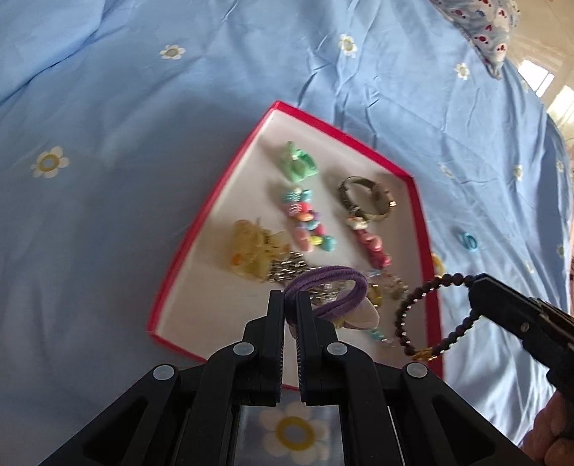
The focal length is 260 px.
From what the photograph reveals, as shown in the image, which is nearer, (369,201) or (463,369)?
(463,369)

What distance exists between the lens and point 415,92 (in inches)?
17.93

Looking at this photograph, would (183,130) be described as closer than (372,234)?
No

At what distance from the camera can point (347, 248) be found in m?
0.228

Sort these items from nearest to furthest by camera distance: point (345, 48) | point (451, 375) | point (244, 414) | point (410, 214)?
point (244, 414), point (451, 375), point (410, 214), point (345, 48)

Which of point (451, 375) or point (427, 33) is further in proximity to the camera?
point (427, 33)

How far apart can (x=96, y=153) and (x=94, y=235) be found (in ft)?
0.335

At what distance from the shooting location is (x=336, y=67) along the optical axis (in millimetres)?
404

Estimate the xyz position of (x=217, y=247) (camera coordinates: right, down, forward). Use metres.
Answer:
(-0.049, 0.010, 0.177)

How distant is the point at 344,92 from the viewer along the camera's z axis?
1.425 feet

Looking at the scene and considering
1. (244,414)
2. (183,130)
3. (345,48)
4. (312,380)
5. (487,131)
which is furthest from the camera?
(487,131)

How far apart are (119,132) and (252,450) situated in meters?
0.307

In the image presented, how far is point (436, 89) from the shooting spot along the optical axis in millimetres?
454

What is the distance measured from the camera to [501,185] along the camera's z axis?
0.507 m

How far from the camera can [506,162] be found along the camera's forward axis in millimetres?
503

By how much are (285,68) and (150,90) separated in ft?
0.784

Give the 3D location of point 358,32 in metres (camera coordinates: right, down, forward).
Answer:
(0.140, -0.395, 0.386)

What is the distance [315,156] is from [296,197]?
8.6 centimetres

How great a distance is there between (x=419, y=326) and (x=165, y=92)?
404 millimetres

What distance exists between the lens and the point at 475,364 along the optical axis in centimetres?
19.3

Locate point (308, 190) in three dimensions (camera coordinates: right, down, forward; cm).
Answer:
(2.1, -4.0, 24.3)

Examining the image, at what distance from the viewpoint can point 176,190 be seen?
210mm

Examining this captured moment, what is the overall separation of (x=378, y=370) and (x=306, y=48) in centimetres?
50.3
